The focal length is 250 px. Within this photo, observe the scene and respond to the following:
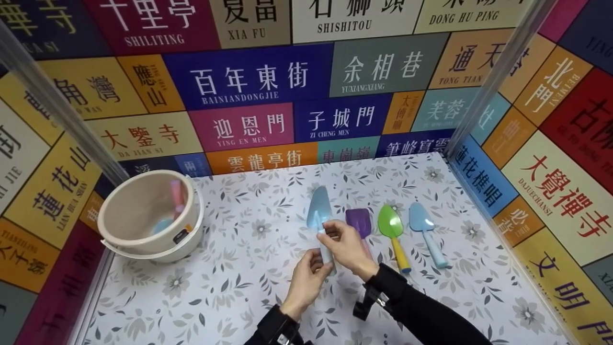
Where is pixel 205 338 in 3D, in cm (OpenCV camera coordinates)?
(-21.8, 37.1, 57.8)

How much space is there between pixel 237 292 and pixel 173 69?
57.8 centimetres

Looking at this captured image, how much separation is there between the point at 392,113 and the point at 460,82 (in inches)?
8.23

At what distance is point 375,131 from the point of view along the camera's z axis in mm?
870

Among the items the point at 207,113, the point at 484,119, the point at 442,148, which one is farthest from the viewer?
the point at 442,148

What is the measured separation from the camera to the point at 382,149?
37.20 inches

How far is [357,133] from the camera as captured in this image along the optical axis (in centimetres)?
87.2

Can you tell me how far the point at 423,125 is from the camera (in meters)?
0.884

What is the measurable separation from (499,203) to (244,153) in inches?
33.37

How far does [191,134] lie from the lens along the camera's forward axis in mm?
788

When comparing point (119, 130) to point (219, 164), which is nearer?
point (119, 130)

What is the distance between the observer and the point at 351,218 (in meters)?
0.765

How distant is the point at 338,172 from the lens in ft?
2.946

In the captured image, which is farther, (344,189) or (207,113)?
(344,189)

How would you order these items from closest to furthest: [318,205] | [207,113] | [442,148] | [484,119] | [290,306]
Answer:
[290,306] < [318,205] < [207,113] < [484,119] < [442,148]

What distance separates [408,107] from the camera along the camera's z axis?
0.812m

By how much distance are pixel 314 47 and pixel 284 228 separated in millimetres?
499

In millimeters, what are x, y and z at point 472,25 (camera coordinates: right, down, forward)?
(432, -379, 634)

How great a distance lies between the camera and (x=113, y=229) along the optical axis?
63.2 cm

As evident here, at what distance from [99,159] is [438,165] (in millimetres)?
1133

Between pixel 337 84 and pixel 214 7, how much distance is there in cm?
35.6

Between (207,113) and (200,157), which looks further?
(200,157)

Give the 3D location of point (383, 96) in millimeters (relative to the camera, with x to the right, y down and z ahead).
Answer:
(255, -246, 778)
